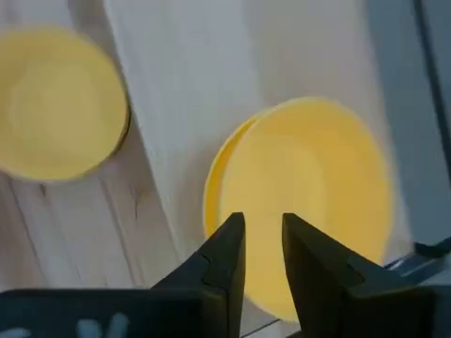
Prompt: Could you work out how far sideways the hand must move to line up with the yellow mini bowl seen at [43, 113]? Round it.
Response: left 18 cm

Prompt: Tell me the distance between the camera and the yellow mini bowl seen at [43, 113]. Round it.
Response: 27 cm

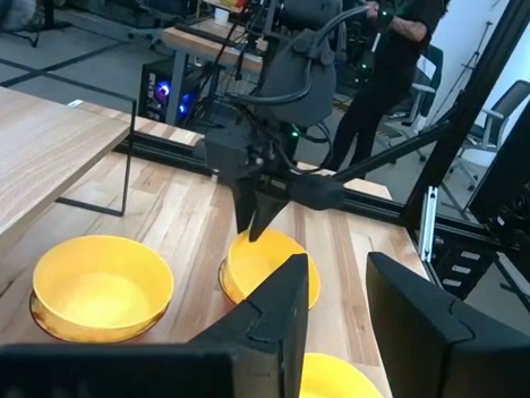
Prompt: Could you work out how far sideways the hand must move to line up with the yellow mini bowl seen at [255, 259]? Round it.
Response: left 8 cm

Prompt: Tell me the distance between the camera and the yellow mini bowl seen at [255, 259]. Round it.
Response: 45 cm

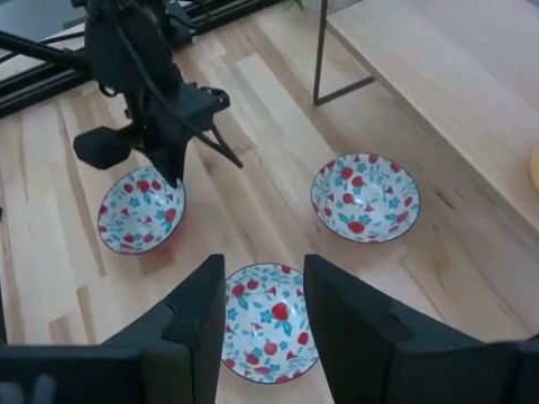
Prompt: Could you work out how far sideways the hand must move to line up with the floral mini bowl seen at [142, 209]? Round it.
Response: left 13 cm

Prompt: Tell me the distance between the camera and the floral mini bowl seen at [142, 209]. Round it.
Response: 49 cm

